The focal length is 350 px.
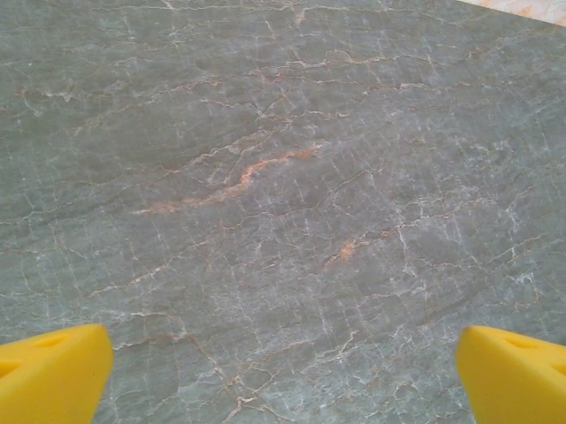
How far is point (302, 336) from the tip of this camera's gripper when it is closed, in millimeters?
205

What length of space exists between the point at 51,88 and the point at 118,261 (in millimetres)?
157

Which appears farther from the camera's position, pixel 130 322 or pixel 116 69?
pixel 116 69

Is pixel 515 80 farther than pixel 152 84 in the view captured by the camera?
Yes

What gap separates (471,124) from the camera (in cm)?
40.6

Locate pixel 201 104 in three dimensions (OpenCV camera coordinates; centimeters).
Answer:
(-7.1, -9.9, 31.9)

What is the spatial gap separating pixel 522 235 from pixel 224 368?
13.53 inches

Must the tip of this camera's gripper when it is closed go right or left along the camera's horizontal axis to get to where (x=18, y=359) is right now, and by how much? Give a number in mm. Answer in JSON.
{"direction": "left", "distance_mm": 55}

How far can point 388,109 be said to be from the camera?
37.7 centimetres

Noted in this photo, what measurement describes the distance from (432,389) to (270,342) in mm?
153

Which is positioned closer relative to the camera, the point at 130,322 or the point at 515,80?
the point at 130,322

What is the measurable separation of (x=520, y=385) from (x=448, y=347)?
0.932ft

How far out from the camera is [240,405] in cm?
25.9

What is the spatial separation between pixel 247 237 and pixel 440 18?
0.389 metres

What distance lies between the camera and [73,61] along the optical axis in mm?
298

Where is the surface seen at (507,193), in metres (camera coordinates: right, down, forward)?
(0.259, -0.022, 0.391)

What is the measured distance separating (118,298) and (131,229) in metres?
0.053

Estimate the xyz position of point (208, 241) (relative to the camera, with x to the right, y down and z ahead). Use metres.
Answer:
(-0.058, 0.024, 0.287)

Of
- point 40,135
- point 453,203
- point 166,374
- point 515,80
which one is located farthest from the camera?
point 515,80

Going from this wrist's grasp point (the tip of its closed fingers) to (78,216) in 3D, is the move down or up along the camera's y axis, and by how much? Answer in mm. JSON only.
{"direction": "up", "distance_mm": 32}

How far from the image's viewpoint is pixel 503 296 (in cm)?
35.1

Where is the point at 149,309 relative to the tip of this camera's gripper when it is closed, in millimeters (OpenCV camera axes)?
(-99, 38, 167)

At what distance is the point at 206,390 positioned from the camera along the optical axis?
256 mm

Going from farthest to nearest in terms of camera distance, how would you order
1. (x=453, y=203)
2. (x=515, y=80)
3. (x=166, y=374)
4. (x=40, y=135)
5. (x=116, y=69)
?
(x=515, y=80)
(x=453, y=203)
(x=116, y=69)
(x=40, y=135)
(x=166, y=374)

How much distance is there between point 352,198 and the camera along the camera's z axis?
33.5cm

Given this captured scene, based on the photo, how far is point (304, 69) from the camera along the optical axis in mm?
362

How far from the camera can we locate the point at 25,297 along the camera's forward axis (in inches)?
9.52
